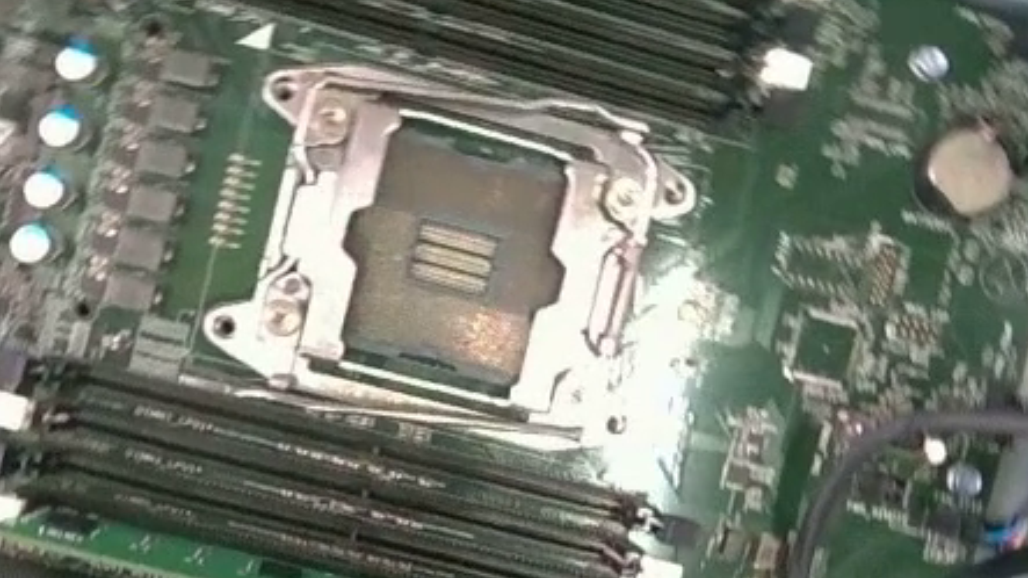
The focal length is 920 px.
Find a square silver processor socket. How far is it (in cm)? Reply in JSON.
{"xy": [446, 261], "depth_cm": 21.1}
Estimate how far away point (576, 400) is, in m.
0.21
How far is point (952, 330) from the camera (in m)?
0.22
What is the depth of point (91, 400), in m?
0.21
